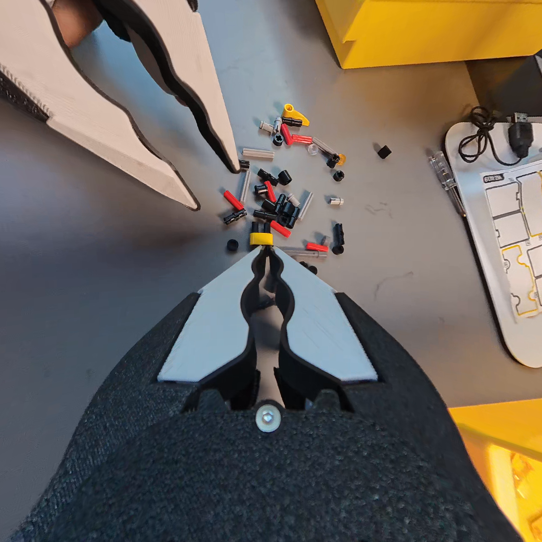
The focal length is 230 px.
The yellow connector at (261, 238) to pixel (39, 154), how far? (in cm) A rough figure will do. 14 cm
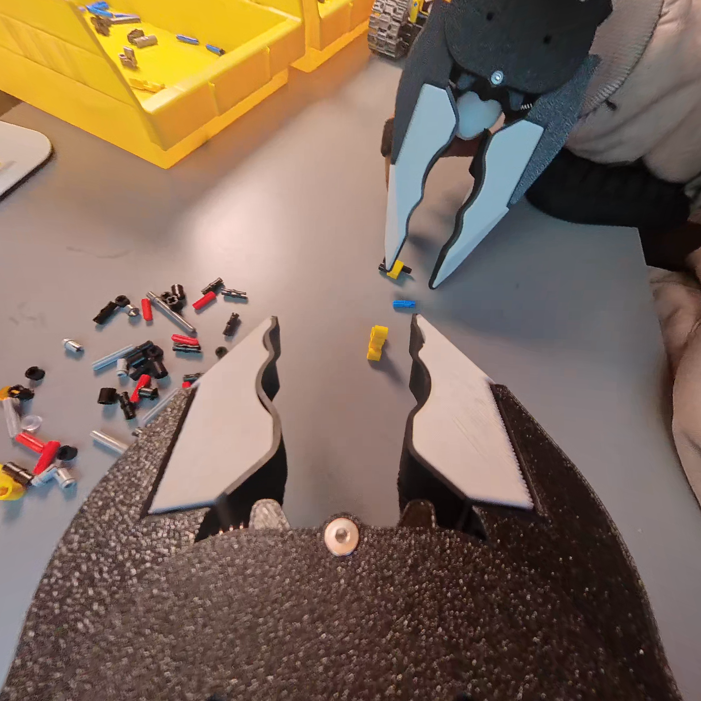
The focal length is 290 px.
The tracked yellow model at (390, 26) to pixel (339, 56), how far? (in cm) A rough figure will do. 7 cm
